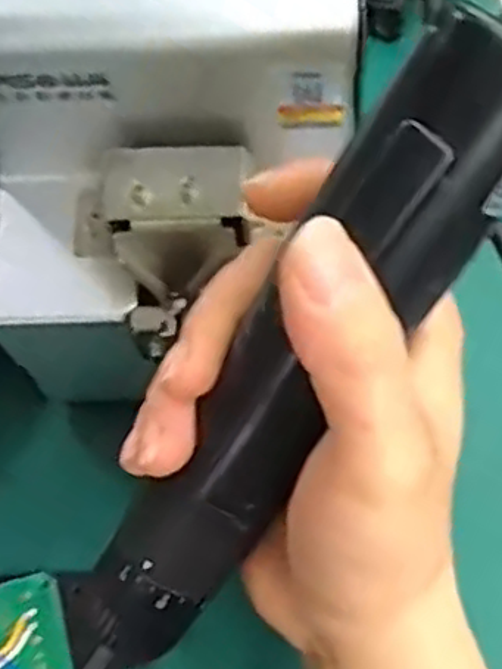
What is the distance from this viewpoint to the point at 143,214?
27.8 centimetres

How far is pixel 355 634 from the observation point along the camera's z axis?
0.690 ft

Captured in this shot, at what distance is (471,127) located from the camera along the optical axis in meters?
0.18

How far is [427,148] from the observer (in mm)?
182

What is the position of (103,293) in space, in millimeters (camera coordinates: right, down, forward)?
(-47, -13, 294)

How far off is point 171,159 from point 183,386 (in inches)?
3.44

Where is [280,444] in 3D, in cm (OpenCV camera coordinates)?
(0.8, 2.8, 22.9)

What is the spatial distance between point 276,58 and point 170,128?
0.154ft

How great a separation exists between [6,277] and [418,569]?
0.17 m

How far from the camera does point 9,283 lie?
297 mm

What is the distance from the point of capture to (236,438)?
8.98 inches

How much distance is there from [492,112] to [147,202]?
126 millimetres

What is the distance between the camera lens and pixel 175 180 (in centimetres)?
27.8

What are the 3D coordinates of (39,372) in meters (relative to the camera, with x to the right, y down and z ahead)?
(-0.079, 0.014, 0.341)

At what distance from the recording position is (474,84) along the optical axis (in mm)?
183

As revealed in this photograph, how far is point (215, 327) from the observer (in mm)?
224
